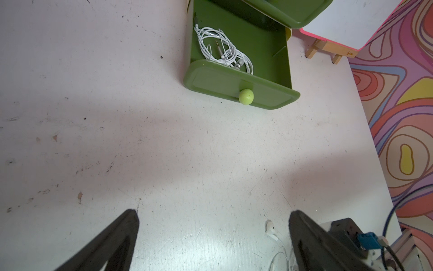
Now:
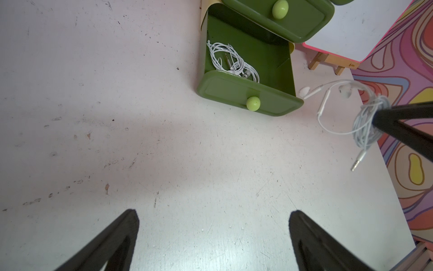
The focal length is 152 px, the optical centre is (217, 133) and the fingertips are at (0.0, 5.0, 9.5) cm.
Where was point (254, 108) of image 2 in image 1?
[247, 102]
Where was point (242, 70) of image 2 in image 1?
[234, 59]
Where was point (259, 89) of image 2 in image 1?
[252, 81]
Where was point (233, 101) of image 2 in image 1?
[224, 94]
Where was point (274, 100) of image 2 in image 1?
[269, 92]
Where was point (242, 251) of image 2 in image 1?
[234, 253]
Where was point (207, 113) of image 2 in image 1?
[196, 108]
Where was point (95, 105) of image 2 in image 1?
[61, 101]
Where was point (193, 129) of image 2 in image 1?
[180, 126]
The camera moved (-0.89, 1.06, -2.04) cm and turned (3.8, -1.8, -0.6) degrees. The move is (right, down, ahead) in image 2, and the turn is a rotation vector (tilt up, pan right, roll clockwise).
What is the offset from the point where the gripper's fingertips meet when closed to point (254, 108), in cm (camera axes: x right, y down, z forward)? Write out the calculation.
Same point in image 1: (247, 102)
Lens distortion: small
Corrected for the turn = (247, 102) rotated by (-3.8, 1.8, 0.6) degrees = (252, 113)
Parallax in y = 113 - 108 = 5 px, too small to triangulate
Depth: about 26.0 cm
Right of the camera: about 6.3 cm
Down from the camera: about -3.9 cm
From the fingertips = (right, down, depth) - fingertips = (6.3, -3.9, 26.0) - (0.0, 5.0, 9.5) = (6.3, -8.9, 16.5) cm
Between the fingers? no
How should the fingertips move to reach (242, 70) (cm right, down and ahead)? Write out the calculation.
Same point in image 1: (234, 59)
Lens distortion: small
Corrected for the turn = (234, 59) rotated by (-3.8, 1.8, 0.6) degrees = (239, 71)
Parallax in x = 239 - 242 = -3 px, too small to triangulate
Depth: about 30.0 cm
Right of the camera: about 5.0 cm
Down from the camera: about -11.5 cm
From the fingertips = (right, down, depth) - fingertips = (5.0, -11.5, 30.0) - (0.0, 5.0, 9.5) = (5.0, -16.5, 20.5) cm
Between the fingers? no
